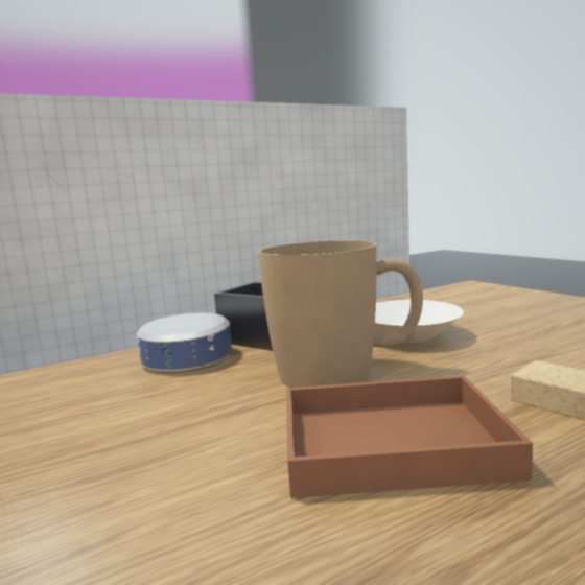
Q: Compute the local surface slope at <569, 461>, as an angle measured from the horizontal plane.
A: 0°.
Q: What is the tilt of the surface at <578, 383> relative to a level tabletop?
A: 1°.
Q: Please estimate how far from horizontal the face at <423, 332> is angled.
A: 42°.
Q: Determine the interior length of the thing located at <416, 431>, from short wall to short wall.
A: 11.3 cm.
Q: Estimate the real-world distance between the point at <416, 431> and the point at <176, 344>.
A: 21.7 cm.
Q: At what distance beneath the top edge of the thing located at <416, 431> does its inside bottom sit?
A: 1.7 cm.
